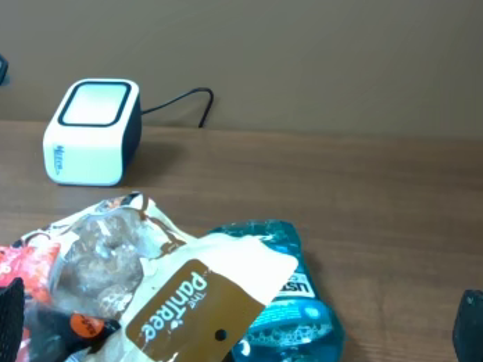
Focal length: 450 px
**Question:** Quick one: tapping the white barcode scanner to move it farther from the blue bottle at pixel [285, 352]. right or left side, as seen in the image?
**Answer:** right

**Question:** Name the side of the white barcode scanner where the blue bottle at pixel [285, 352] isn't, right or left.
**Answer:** left

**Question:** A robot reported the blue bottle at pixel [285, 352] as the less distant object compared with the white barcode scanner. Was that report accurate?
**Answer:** yes

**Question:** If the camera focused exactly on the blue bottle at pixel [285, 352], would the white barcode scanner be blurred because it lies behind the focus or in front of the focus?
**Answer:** behind the focus

